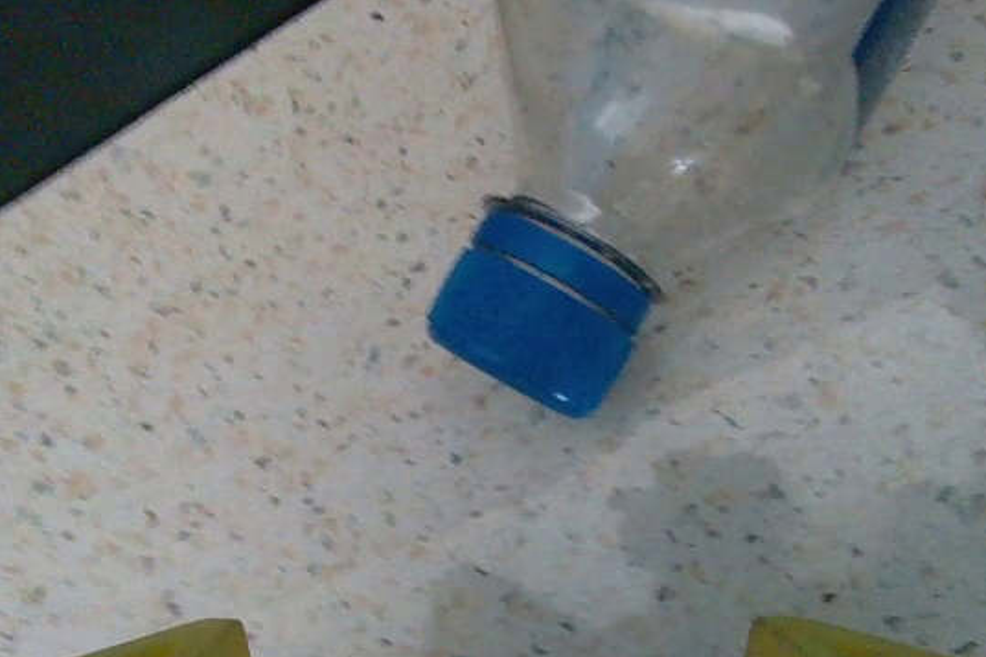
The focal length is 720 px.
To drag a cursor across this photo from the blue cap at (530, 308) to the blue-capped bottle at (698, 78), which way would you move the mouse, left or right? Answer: Right.
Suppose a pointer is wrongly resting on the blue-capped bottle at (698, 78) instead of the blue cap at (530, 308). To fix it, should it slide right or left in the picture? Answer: Left.
